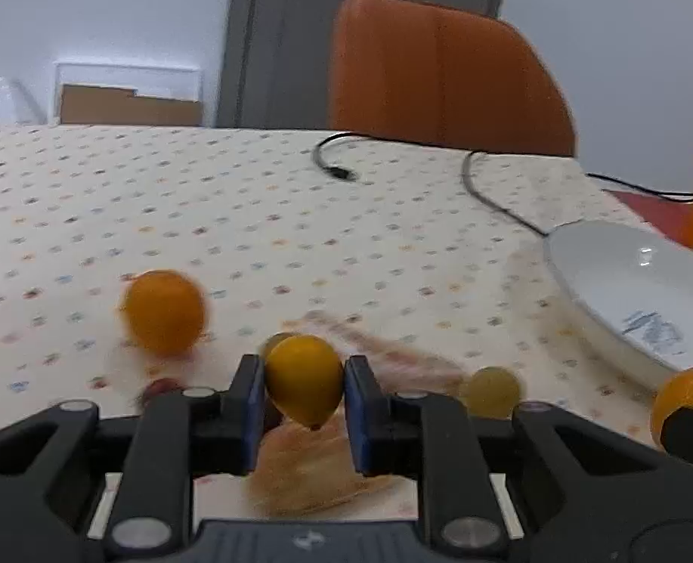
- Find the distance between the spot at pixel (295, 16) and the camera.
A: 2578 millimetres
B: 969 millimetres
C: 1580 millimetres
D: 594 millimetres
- C
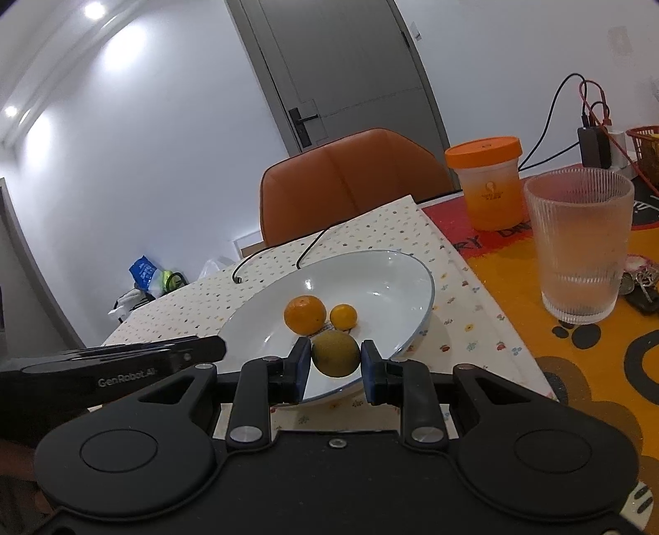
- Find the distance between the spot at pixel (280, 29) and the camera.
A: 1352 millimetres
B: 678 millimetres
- A
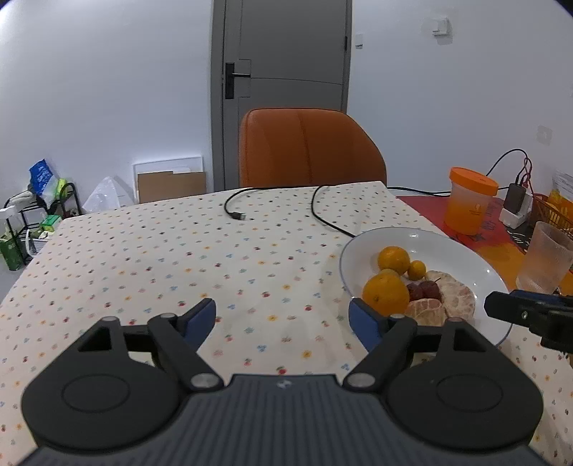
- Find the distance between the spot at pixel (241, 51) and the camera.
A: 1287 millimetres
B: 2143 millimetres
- A
